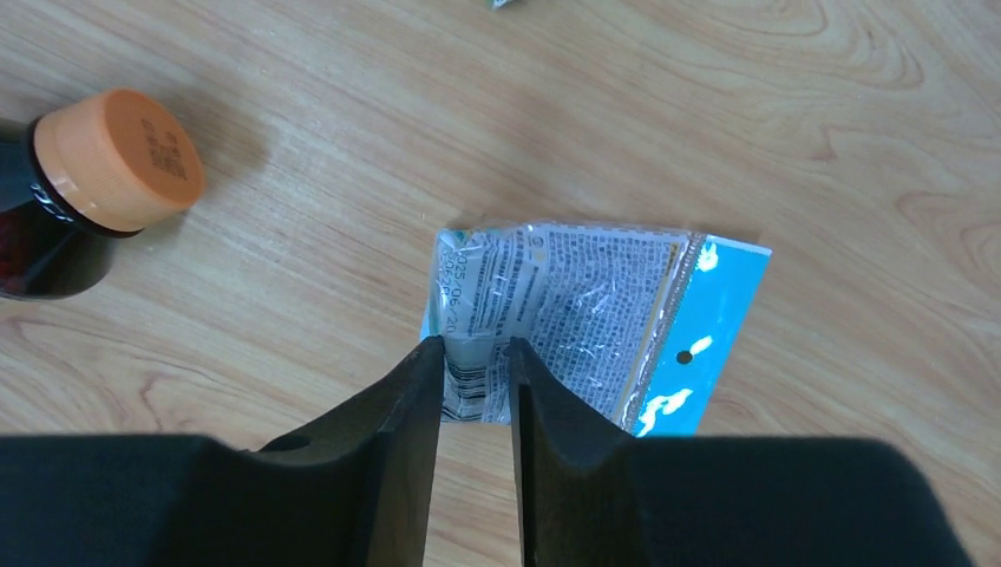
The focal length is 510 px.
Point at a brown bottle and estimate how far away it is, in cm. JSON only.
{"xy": [102, 174], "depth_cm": 10.3}
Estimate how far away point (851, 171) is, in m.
0.143
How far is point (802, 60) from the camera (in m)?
0.131
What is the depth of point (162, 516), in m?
0.031
